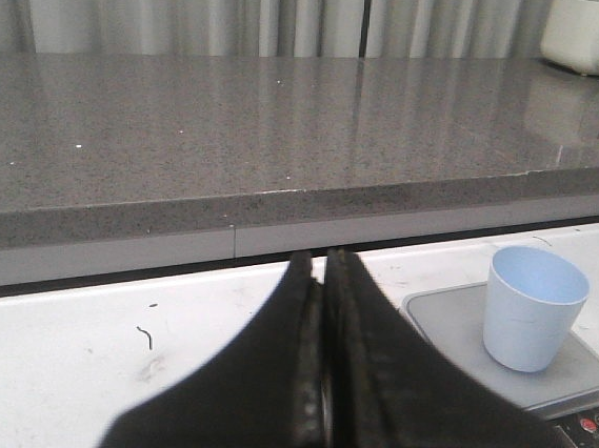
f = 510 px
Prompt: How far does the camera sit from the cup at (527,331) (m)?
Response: 0.403 metres

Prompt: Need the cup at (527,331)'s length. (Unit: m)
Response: 0.101 metres

